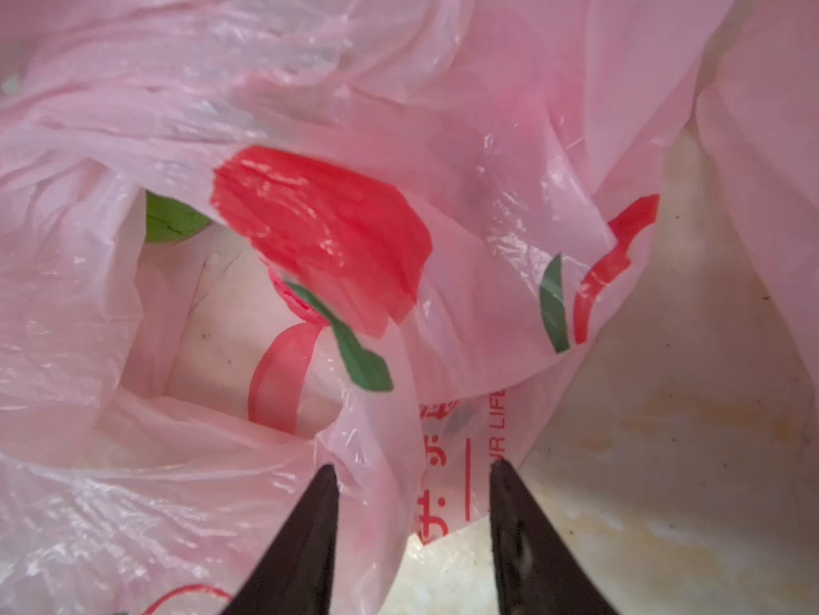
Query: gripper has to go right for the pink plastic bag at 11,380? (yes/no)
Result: no
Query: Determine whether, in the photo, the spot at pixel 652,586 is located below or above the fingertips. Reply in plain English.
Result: In the photo, the spot at pixel 652,586 is below the fingertips.
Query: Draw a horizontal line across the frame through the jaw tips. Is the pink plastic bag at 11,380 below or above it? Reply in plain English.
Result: The pink plastic bag at 11,380 appears above the jaw tips in the frame.
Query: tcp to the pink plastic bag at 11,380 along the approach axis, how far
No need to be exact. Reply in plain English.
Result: I'd say 2 centimetres.
